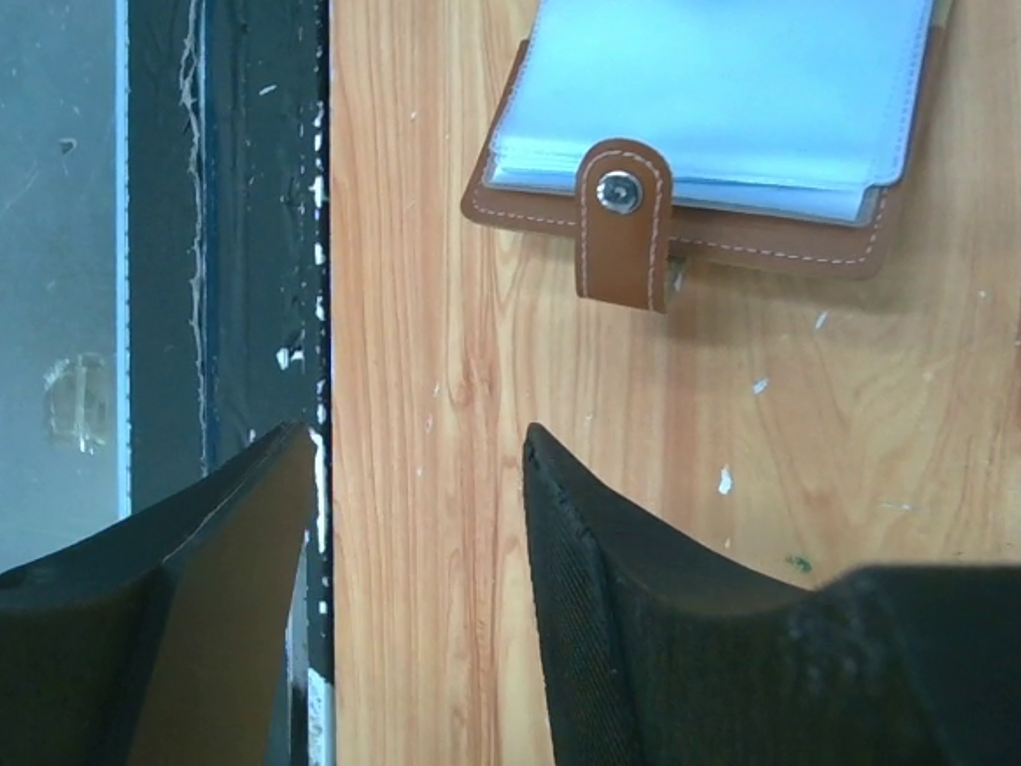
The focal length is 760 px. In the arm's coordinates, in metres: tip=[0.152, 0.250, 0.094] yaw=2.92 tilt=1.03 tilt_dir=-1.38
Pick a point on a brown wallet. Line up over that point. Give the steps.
Brown wallet: pixel (629, 244)
Spot straight below the gripper: (578, 419)
Gap right in the image ≈ 0.032 m
Gap up in the image ≈ 0.041 m
Image right, in the arm's axes = (cos(yaw), sin(yaw)) = (cos(2.92), sin(2.92)) = (-0.976, 0.220)
Image up, in the arm's axes = (-sin(yaw), cos(yaw)) = (-0.220, -0.976)
Move = gap right × image right + gap up × image up = 0.032 × (-0.976, 0.220) + 0.041 × (-0.220, -0.976) = (-0.040, -0.033) m
Target = tip + move = (0.152, 0.250) + (-0.040, -0.033) = (0.112, 0.217) m
Length of the move = √((-0.040)² + (-0.033)²) = 0.052 m
Already lined up (within 0.02 m)? 0.052 ≥ 0.02, so no
